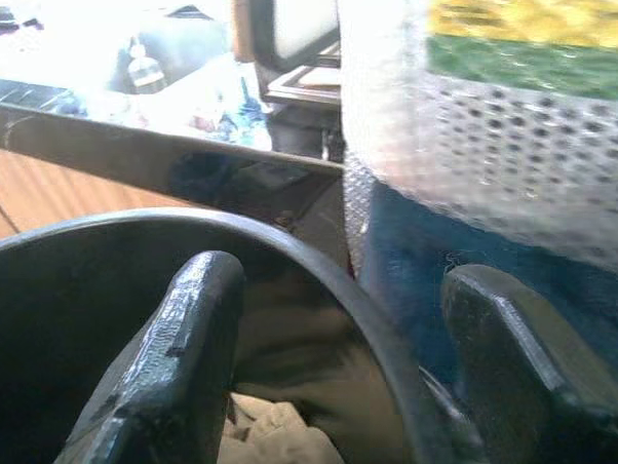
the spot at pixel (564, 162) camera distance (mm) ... 148
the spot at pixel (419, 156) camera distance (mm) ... 190
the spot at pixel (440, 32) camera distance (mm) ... 144
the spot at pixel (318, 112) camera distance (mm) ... 422
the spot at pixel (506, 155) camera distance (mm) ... 161
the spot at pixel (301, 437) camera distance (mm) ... 239
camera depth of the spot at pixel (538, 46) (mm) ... 128
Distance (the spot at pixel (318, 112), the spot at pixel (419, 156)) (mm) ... 251
